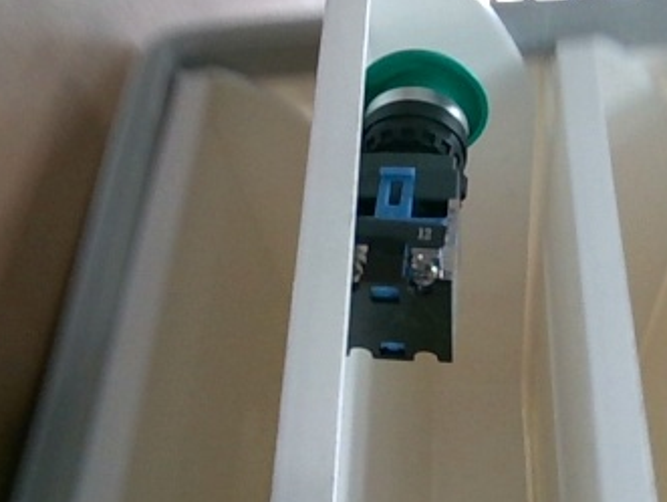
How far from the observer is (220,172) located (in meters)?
0.280

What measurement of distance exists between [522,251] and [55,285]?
0.168 m

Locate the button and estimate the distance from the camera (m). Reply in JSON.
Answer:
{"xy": [408, 224], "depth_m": 0.192}

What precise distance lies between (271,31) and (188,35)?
0.030 meters

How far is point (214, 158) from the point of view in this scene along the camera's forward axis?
27.6cm

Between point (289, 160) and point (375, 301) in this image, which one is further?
point (289, 160)

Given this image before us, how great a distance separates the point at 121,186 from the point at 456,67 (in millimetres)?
110

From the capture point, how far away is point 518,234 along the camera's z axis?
290 mm

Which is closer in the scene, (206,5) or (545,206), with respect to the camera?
(545,206)

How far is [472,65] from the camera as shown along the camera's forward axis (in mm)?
248

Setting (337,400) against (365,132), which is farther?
(365,132)

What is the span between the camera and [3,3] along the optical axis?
20.5cm

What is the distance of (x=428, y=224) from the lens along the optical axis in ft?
0.626

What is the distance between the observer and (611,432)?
7.26 inches

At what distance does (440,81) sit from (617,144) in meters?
0.091

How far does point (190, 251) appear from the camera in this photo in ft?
0.831

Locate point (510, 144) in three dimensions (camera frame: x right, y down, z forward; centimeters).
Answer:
(6.1, -3.6, 26.9)

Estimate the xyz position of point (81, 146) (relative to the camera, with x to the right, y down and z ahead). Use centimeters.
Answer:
(-7.7, -3.2, 24.3)
